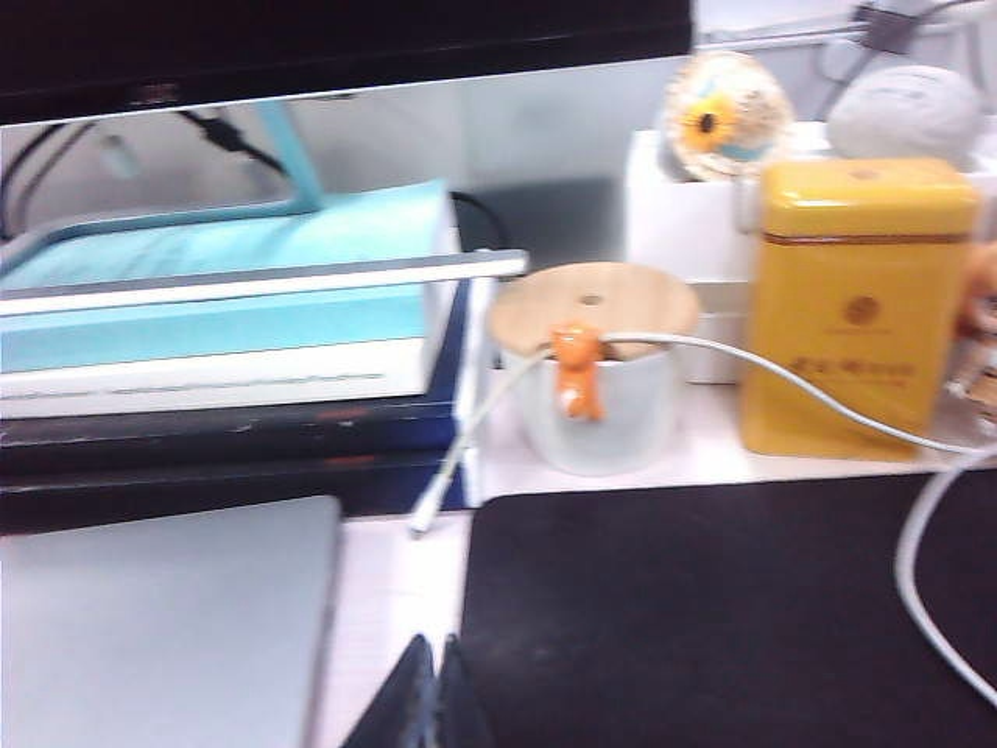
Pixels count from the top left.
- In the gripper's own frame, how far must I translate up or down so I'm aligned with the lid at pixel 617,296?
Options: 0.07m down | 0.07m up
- 0.07m down
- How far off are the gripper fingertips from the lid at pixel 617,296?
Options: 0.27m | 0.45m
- 0.27m
